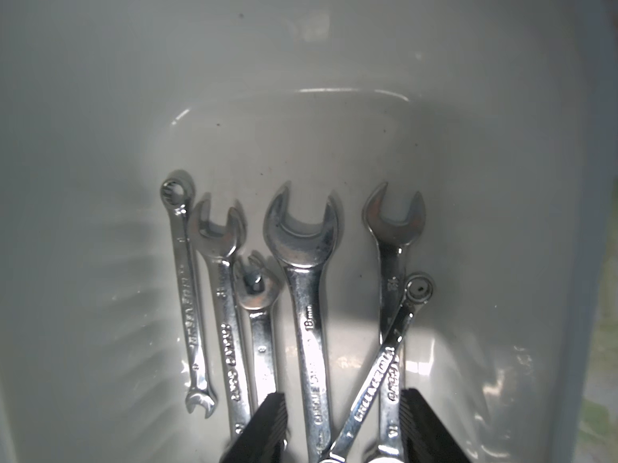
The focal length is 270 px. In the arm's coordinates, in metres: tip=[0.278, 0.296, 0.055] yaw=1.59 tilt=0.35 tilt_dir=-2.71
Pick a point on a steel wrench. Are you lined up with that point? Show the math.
Steel wrench: at (394, 234)
Where the gripper would land: (348, 339)
Error right in the picture ~ 0.021 m
Error up in the picture ~ 0.052 m
Picture right, in the arm's axes = (cos(yaw), sin(yaw)) = (cos(1.59), sin(1.59)) = (-0.019, 1.000)
Picture up, in the arm's axes = (-sin(yaw), cos(yaw)) = (-1.000, -0.019)
Move = error right * picture right + error up * picture up = 0.021 * (-0.019, 1.000) + 0.052 * (-1.000, -0.019) = (-0.052, 0.020) m
Target = tip + move = (0.278, 0.296) + (-0.052, 0.020) = (0.226, 0.316) m
Length of the move = sqrt((-0.052)**2 + 0.020**2) = 0.056 m
Lined up (within 0.02 m)? 0.056 >= 0.02, so no
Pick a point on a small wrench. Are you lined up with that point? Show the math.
Small wrench: at (418, 291)
Where the gripper would land: (348, 339)
Error right in the picture ~ 0.034 m
Error up in the picture ~ 0.026 m
Picture right, in the arm's axes = (cos(yaw), sin(yaw)) = (cos(1.59), sin(1.59)) = (-0.019, 1.000)
Picture up, in the arm's axes = (-sin(yaw), cos(yaw)) = (-1.000, -0.019)
Move = error right * picture right + error up * picture up = 0.034 * (-0.019, 1.000) + 0.026 * (-1.000, -0.019) = (-0.027, 0.034) m
Target = tip + move = (0.278, 0.296) + (-0.027, 0.034) = (0.251, 0.330) m
Length of the move = sqrt((-0.027)**2 + 0.034**2) = 0.043 m
Lined up (within 0.02 m)? 0.043 >= 0.02, so no
